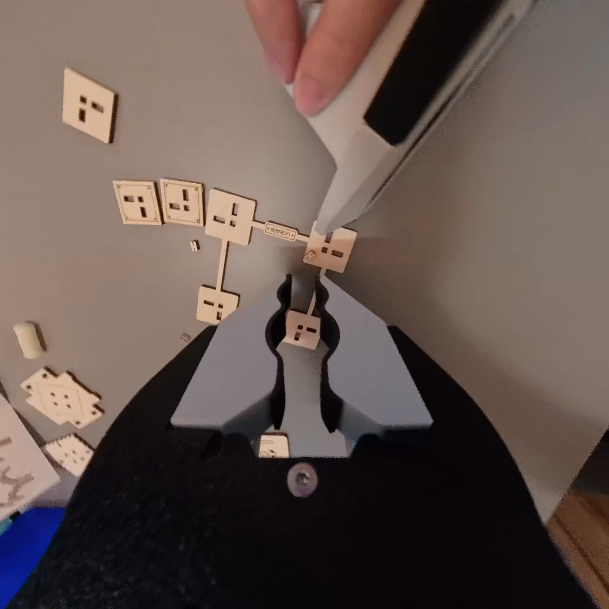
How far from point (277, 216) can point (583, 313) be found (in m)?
0.200

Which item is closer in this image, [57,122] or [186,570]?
[186,570]

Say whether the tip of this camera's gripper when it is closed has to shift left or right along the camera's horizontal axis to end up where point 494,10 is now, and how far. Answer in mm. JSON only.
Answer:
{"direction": "right", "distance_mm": 38}

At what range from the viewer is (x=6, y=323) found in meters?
0.185

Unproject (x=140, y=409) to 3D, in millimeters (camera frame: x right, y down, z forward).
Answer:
(-43, 27, 67)

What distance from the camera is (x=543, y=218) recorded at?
0.139 metres

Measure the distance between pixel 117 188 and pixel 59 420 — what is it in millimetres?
216

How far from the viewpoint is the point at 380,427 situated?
0.063 m

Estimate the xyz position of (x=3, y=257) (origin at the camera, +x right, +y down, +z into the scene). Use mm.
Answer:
(-192, -30, 163)

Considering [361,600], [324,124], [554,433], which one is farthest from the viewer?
[554,433]

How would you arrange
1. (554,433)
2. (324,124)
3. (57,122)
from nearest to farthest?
(324,124) < (57,122) < (554,433)

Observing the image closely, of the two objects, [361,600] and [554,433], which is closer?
[361,600]

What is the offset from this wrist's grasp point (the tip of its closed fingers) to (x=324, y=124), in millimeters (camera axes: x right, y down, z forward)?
(8, -53, -57)

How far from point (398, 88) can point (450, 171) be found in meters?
0.083

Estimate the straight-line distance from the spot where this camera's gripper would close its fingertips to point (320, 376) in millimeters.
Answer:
84

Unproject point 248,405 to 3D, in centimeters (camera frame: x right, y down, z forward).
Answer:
(-1.5, 2.7, 6.8)

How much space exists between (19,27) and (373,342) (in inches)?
8.14

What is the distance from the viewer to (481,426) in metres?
0.064

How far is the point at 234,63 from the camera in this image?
4.61 inches

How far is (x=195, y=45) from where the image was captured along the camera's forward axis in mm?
115

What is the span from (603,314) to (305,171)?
0.671ft

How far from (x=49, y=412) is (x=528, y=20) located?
1.293 feet

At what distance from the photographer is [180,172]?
5.43 inches

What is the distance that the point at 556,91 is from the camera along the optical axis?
0.116m

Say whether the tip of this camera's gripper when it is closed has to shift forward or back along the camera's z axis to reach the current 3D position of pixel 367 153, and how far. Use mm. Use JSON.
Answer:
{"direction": "back", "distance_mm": 68}

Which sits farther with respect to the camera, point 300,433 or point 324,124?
point 300,433

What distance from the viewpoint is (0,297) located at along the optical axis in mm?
176
